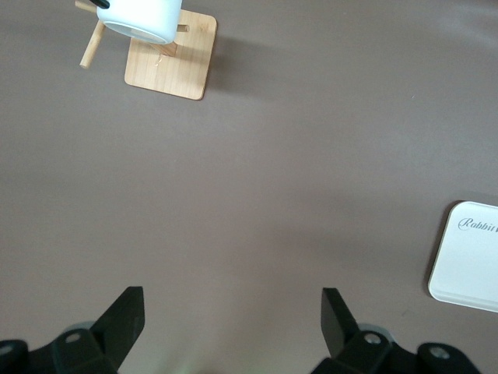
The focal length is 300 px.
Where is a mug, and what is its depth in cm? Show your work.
Pixel: (149, 21)
Edge pixels: (102, 22), (177, 22)
Apparent size = 177 - 102 = 75 px
True size: about 8.2 cm
Depth = focal length * true size / apparent size = 300 * 8.2 / 75 = 32.8 cm
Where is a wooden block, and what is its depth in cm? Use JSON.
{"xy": [179, 75], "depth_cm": 60.1}
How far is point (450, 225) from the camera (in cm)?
62.3
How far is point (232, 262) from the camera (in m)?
0.659
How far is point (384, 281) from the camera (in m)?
0.651
